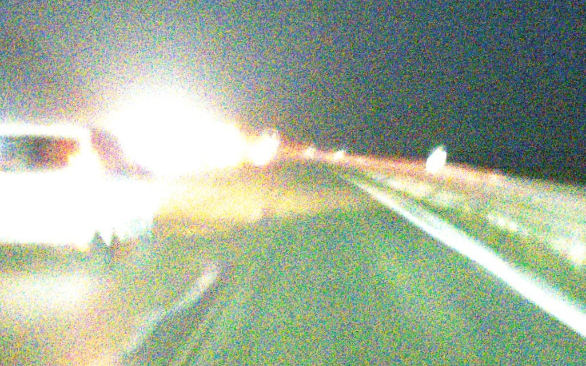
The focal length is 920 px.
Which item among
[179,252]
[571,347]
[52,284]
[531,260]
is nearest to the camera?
[571,347]

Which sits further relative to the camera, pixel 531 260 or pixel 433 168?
pixel 433 168

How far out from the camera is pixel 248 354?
705 centimetres

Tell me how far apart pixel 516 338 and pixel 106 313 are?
3.70 metres

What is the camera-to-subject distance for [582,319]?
8.58 metres

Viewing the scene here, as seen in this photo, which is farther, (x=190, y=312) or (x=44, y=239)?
(x=44, y=239)

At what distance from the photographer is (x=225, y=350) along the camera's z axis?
7.08 metres

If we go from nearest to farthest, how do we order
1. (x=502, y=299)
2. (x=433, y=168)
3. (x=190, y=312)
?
(x=190, y=312) → (x=502, y=299) → (x=433, y=168)

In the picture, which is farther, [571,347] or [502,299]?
[502,299]

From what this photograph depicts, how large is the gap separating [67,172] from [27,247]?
0.94 meters

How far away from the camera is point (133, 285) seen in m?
10.4

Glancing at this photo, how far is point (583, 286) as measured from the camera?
34.8 feet

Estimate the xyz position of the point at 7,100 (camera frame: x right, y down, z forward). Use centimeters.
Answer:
(-336, -93, 1104)

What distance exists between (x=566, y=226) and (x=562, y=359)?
19.5 ft

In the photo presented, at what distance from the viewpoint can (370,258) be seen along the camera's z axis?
42.0ft

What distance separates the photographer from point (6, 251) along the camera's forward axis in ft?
35.6

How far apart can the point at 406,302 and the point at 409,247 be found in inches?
201

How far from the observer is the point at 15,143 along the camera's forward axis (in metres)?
10.9

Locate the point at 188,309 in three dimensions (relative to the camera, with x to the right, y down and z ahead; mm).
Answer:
(-1015, 1175, 9121)

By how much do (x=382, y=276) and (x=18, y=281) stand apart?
419cm

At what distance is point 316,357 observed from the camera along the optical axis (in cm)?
694

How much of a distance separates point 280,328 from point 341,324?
558mm

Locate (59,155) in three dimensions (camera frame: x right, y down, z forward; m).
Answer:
(-2.73, -0.32, 10.99)
